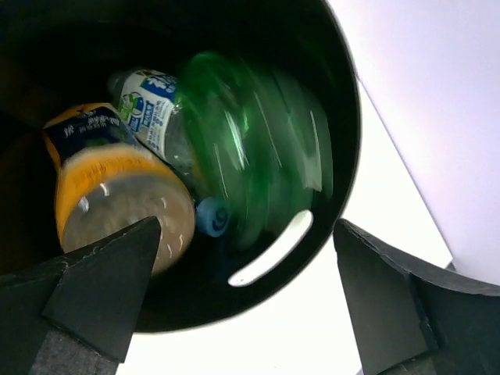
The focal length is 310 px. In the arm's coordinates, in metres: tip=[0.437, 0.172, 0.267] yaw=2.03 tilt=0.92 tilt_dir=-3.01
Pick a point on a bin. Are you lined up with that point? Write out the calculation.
Bin: pixel (169, 27)
Where the gripper would land if it went straight down: (174, 197)
Error right in the picture ≈ -0.025 m
Error up in the picture ≈ 0.134 m
Picture right, in the arm's axes = (cos(yaw), sin(yaw)) = (cos(2.03), sin(2.03)) = (-0.443, 0.896)
Picture up, in the arm's axes = (-sin(yaw), cos(yaw)) = (-0.896, -0.443)
Move = error right · picture right + error up · picture up = -0.025 · (-0.443, 0.896) + 0.134 · (-0.896, -0.443) = (-0.109, -0.082) m
Goal = tip + move = (0.437, 0.172) + (-0.109, -0.082) = (0.328, 0.090) m
Length of the move = √((-0.109)² + (-0.082)²) = 0.136 m
Lined up (within 0.02 m)? 0.136 ≥ 0.02, so no
